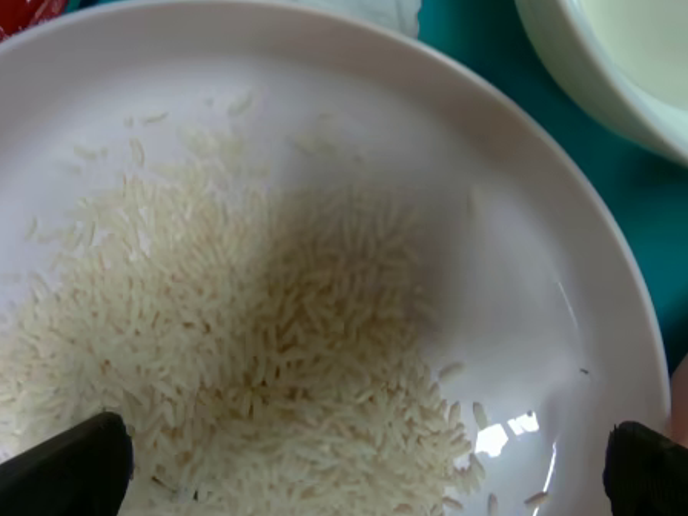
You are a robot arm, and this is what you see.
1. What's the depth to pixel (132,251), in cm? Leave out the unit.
12.1
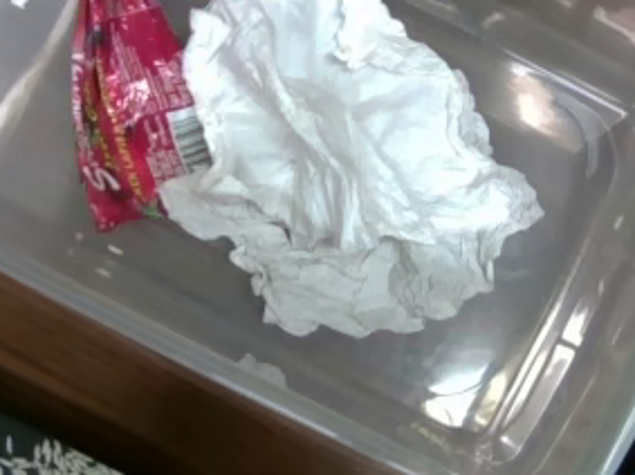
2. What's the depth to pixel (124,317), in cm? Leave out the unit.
30.8
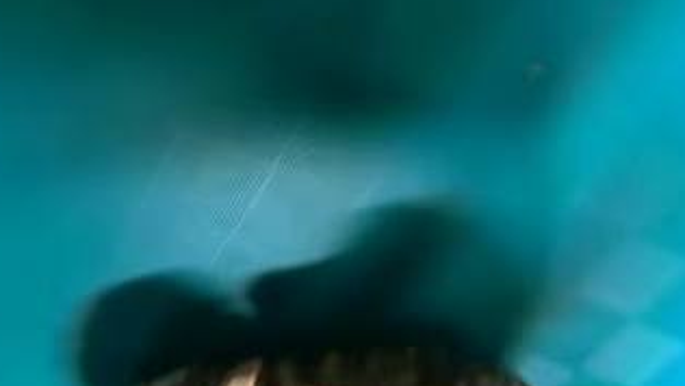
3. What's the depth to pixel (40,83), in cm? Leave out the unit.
8.1
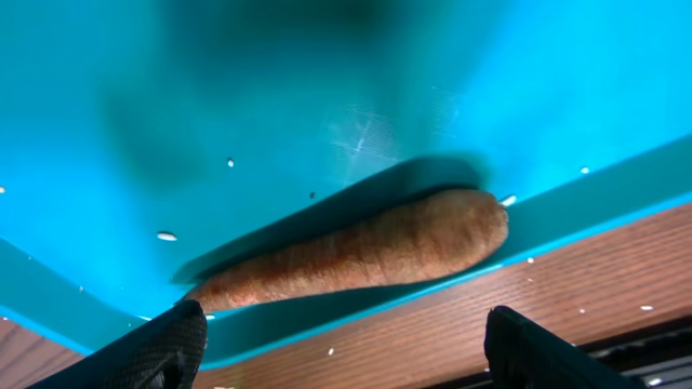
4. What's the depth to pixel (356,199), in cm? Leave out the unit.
12.3
